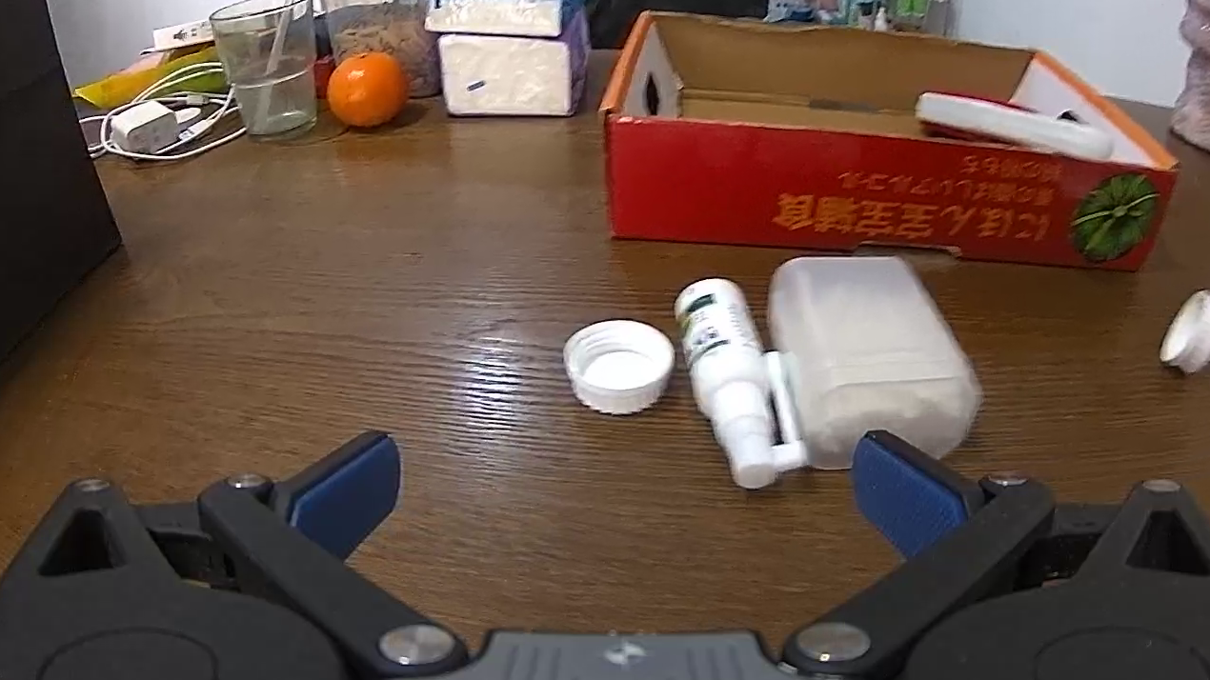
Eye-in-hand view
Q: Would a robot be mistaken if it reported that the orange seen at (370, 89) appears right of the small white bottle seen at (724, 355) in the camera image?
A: yes
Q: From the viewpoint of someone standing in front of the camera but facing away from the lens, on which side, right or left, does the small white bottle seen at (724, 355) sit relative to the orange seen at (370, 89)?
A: right
